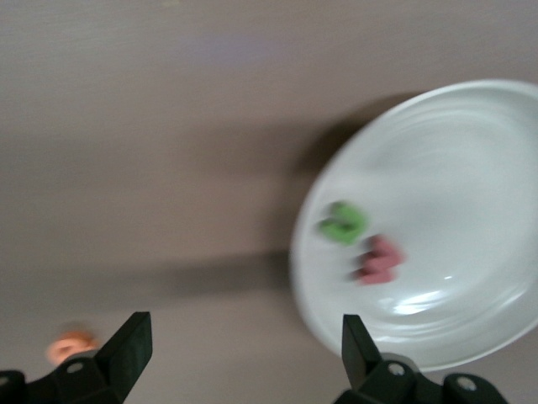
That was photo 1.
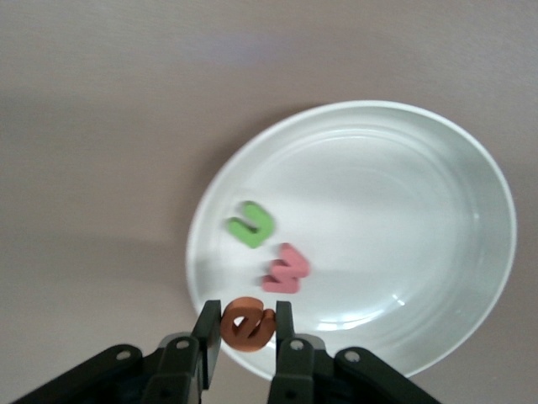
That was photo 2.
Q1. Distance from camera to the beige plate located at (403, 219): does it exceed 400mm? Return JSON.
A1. {"answer": false}

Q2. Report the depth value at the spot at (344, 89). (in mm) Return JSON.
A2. {"answer_mm": 187}

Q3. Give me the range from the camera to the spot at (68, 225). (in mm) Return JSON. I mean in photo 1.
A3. {"answer_mm": 201}

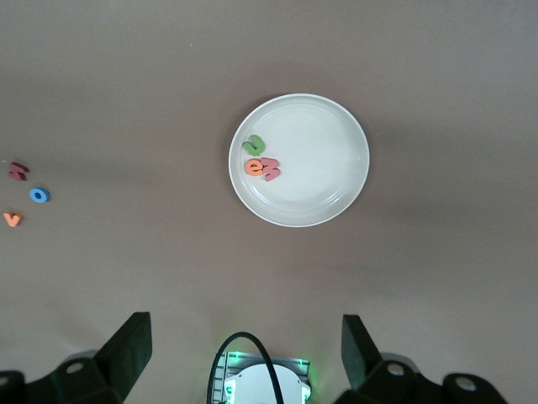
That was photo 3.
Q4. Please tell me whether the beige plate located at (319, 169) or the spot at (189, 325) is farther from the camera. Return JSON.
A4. {"answer": "spot at (189, 325)"}

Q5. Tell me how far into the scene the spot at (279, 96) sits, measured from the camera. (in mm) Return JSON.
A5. {"answer_mm": 443}

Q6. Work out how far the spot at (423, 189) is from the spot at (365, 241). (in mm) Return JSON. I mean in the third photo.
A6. {"answer_mm": 122}

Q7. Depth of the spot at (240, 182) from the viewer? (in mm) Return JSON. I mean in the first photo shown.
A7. {"answer_mm": 201}

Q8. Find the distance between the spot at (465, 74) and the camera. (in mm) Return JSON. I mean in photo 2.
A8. {"answer_mm": 186}

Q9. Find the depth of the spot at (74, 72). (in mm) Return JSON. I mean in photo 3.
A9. {"answer_mm": 436}

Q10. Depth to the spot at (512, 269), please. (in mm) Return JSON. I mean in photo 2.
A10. {"answer_mm": 229}

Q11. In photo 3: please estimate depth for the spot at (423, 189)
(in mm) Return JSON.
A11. {"answer_mm": 495}

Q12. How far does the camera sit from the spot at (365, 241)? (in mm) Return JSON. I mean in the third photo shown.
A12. {"answer_mm": 537}

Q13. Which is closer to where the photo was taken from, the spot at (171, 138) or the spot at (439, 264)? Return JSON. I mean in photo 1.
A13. {"answer": "spot at (171, 138)"}

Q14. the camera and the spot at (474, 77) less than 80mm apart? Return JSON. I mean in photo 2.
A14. {"answer": false}

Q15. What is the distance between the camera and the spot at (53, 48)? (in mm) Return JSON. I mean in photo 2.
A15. {"answer_mm": 176}

